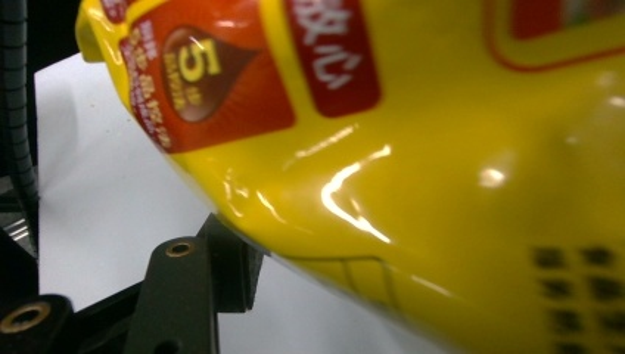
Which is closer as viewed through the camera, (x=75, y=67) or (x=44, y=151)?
(x=44, y=151)

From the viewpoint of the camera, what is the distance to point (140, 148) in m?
0.22

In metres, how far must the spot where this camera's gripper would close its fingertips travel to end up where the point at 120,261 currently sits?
0.13

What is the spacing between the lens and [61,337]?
0.06 meters

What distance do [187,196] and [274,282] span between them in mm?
76

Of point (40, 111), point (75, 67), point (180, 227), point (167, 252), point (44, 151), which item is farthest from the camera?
point (75, 67)

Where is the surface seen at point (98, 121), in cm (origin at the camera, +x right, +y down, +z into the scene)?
(-16.3, -4.2, 24.2)

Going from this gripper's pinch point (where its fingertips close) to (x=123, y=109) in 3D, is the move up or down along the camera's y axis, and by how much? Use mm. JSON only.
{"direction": "up", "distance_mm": 58}

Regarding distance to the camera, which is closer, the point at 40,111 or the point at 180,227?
the point at 180,227

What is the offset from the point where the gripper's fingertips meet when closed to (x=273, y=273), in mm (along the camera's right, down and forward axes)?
(-27, 39, 37)

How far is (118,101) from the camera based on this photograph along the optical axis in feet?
0.83

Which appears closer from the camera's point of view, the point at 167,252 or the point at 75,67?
the point at 167,252

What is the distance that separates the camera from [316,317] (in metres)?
0.13

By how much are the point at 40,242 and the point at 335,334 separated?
0.584 feet

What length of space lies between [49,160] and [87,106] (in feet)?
0.17

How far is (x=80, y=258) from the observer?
174mm

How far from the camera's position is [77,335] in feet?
0.22

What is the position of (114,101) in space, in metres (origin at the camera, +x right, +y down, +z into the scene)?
(-0.157, -0.060, 0.253)

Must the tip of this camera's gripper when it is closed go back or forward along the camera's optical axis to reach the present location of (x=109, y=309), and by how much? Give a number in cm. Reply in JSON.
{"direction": "back", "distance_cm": 4.1}

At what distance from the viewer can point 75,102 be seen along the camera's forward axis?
26.2cm

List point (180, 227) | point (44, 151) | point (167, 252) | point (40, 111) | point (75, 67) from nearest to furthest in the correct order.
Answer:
point (167, 252)
point (180, 227)
point (44, 151)
point (40, 111)
point (75, 67)

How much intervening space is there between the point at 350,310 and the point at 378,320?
0.01m

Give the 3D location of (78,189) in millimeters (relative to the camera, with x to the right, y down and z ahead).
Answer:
(-150, 8, 204)

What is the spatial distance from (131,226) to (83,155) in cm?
8.4

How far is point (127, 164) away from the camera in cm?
20.9

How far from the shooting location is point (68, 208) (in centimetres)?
19.7
